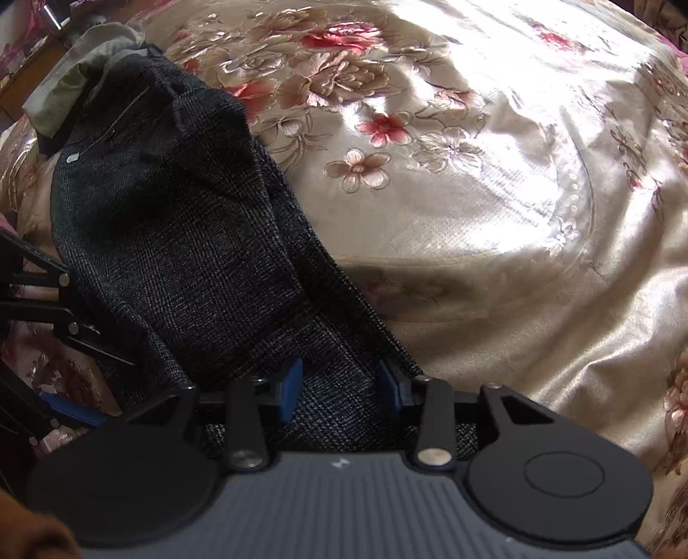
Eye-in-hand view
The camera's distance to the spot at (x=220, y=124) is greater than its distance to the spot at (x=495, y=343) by 42 mm.
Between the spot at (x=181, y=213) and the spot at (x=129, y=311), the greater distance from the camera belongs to the spot at (x=181, y=213).
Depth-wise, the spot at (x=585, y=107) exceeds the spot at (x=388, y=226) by 30 mm.
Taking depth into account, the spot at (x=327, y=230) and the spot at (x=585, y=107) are 294 mm apart.
